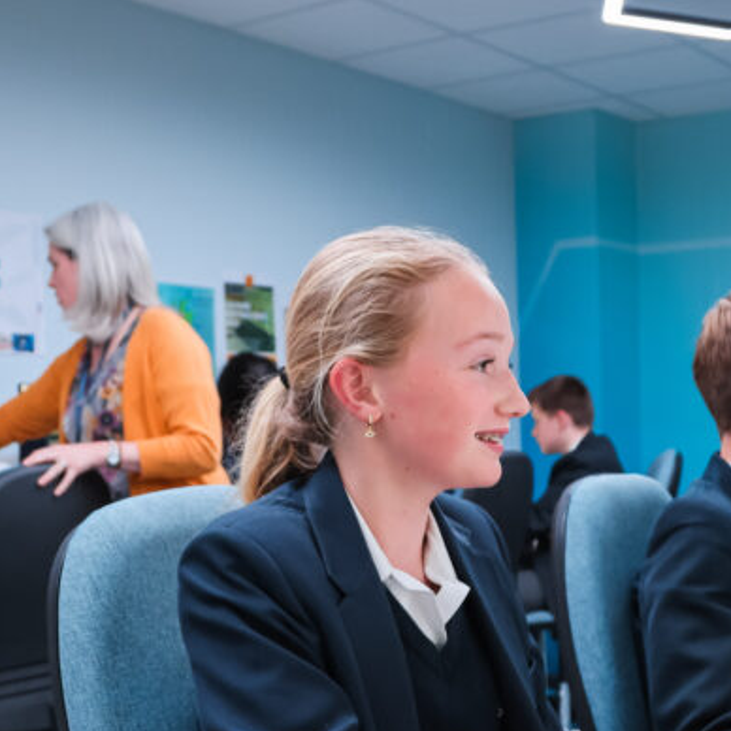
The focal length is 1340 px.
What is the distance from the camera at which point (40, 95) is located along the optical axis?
15.4ft

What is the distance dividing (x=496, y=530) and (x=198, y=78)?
13.8 ft

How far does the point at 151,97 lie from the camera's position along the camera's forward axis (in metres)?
5.09

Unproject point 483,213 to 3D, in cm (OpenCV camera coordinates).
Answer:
(59, -75, 680)

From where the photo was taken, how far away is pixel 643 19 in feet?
15.3

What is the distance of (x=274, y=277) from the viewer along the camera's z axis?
5.56 m

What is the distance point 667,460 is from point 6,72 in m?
2.70

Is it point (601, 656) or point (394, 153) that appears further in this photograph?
point (394, 153)

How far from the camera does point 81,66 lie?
15.9 ft

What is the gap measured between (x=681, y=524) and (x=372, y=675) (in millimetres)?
676

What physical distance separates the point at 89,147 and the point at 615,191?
3103mm

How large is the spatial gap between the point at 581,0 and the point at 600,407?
231 cm

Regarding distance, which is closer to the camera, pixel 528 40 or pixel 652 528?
pixel 652 528

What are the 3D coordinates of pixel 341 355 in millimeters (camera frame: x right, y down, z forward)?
(-20, -8, 1152)

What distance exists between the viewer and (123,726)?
3.50 feet

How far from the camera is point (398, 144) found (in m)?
6.27

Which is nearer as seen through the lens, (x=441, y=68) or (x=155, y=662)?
(x=155, y=662)

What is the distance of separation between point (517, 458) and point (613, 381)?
2.22 meters

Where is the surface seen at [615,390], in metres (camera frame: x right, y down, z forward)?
(1.27, 0.13, 6.82)

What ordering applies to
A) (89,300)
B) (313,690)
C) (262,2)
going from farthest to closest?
(262,2) → (89,300) → (313,690)

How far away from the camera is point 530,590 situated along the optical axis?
15.6 ft

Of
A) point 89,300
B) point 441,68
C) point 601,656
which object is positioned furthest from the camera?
point 441,68

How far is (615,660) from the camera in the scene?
163 centimetres
